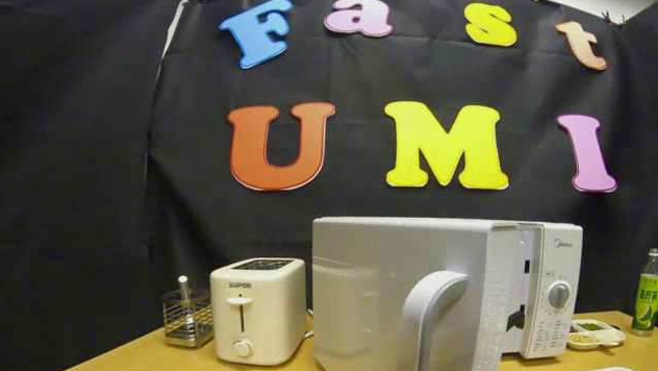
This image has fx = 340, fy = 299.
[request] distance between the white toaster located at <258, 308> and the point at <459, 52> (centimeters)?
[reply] Roughly 98.0 centimeters.
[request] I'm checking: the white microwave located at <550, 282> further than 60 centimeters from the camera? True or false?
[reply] False.
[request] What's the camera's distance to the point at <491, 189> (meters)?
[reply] Roughly 0.828 meters.
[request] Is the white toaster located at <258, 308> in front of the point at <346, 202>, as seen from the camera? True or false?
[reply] True.
